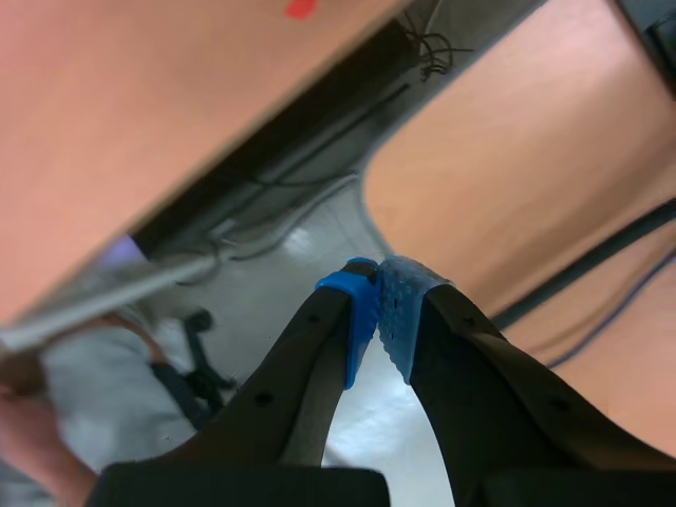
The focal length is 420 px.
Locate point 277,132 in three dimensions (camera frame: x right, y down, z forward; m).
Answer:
(-0.084, -0.168, 0.539)

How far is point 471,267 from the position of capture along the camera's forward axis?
1.180 ft

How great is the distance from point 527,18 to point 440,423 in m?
0.336

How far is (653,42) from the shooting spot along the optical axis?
29.8 centimetres

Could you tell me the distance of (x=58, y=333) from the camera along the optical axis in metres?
0.682

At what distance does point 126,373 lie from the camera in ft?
2.248

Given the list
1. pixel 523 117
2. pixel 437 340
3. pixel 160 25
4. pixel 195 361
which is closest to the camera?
pixel 437 340

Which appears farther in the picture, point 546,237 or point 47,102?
point 47,102

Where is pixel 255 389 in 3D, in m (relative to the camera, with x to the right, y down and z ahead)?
(-0.015, 0.022, 0.071)

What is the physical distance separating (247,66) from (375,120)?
0.338 meters

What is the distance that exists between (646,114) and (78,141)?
50.6 centimetres

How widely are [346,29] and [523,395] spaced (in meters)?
0.363

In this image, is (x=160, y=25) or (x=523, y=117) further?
(x=160, y=25)

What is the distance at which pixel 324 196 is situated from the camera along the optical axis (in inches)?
46.24

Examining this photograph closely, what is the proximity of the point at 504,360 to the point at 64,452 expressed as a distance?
2.262ft

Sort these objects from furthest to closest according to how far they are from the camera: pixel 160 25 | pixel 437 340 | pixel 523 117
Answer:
pixel 160 25 → pixel 523 117 → pixel 437 340

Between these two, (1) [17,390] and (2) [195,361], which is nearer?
(1) [17,390]

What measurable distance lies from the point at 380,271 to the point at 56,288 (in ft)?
1.597

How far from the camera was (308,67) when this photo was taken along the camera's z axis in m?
0.366

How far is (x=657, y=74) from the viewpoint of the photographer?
1.007 ft

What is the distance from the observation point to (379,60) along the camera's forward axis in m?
0.502

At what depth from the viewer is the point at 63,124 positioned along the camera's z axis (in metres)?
0.410

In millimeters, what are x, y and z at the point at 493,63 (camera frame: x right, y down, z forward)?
(120, -156, 325)
